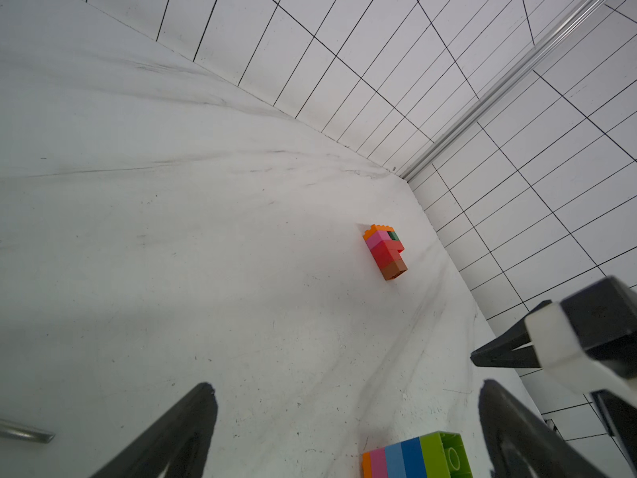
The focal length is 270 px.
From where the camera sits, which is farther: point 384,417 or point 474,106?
point 474,106

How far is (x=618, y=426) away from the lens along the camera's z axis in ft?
0.435

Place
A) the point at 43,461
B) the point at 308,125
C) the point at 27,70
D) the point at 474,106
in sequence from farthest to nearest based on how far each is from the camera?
1. the point at 474,106
2. the point at 308,125
3. the point at 27,70
4. the point at 43,461

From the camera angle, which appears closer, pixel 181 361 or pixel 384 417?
pixel 181 361

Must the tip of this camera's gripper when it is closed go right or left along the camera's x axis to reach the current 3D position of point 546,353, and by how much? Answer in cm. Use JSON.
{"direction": "right", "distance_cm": 10.4}

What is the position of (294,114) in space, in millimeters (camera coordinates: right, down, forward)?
(-49, -254, 593)

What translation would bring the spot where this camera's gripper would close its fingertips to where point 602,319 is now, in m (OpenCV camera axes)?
(0.123, -0.016, 0.018)

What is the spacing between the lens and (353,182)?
0.585m

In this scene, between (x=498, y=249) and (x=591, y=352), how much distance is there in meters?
0.670

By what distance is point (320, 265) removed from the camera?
1.177 ft

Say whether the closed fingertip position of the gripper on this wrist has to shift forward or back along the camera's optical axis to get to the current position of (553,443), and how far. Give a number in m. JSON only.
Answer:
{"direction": "back", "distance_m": 0.035}

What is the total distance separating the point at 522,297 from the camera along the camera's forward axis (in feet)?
2.069

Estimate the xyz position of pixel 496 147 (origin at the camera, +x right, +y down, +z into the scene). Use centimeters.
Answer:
(50.2, -24.2, 71.4)

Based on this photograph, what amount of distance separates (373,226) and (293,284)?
213mm

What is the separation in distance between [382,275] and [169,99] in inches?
14.93

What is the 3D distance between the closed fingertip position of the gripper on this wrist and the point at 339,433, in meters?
0.188

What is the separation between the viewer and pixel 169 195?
0.890ft

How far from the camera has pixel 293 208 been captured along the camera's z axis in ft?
1.286

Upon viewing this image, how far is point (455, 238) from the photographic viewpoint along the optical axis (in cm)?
76.4

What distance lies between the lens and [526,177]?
65.4 centimetres

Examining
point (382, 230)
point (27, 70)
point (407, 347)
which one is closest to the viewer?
point (27, 70)

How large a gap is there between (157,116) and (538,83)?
2.852ft

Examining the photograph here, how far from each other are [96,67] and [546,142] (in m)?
0.875

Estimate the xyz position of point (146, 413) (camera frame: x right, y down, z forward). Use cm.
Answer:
(-10.5, 10.0, 17.4)

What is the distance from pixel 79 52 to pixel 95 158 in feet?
0.455

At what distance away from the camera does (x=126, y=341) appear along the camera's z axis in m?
0.188

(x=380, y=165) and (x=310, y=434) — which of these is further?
(x=380, y=165)
